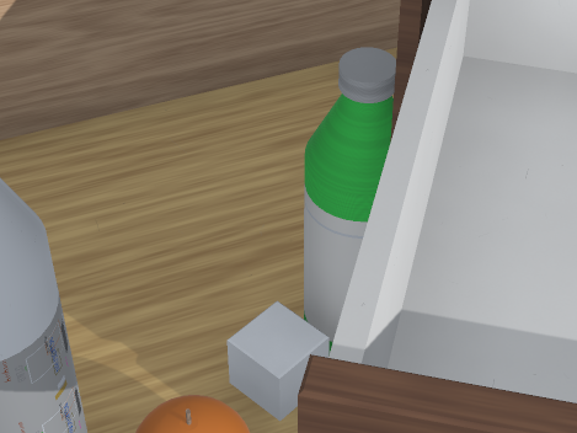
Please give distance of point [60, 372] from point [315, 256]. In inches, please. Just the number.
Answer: 7
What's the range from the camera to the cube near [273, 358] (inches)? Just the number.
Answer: 27
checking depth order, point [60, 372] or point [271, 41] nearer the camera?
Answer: point [60, 372]
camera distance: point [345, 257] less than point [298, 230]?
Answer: yes
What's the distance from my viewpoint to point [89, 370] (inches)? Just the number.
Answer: 29
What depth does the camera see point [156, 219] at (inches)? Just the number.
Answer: 33
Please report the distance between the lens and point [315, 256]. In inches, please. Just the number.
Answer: 27
